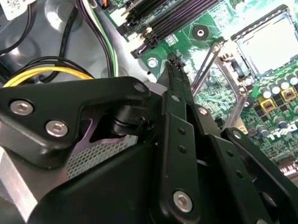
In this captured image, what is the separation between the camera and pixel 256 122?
217 mm

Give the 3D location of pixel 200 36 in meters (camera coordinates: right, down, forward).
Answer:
(0.038, -0.057, 0.179)

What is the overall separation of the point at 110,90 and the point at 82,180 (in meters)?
0.045

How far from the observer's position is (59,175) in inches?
2.96

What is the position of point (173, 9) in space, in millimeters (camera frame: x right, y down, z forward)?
(17, -72, 166)

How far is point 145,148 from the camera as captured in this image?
8.8cm

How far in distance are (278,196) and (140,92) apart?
0.070 m

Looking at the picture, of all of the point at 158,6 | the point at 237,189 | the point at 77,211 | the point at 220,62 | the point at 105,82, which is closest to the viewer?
the point at 77,211

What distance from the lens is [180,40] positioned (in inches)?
7.18

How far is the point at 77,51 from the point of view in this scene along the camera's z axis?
8.08 inches

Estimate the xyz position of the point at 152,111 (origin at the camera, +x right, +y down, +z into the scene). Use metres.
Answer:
(0.002, 0.000, 0.115)

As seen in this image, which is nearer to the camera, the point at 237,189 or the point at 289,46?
the point at 237,189

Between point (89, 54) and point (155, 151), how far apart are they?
0.475 ft

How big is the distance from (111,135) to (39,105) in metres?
0.040

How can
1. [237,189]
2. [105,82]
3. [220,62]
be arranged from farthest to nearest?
[220,62], [105,82], [237,189]

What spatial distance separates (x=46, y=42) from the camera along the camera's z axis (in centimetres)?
20.4

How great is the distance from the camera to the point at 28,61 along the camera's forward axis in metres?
0.216

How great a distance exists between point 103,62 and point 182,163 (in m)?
0.152

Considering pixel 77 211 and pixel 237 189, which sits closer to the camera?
pixel 77 211

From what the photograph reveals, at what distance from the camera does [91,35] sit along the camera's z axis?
197 mm

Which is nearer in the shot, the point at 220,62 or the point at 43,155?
the point at 43,155

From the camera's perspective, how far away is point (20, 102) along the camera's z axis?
0.077 meters
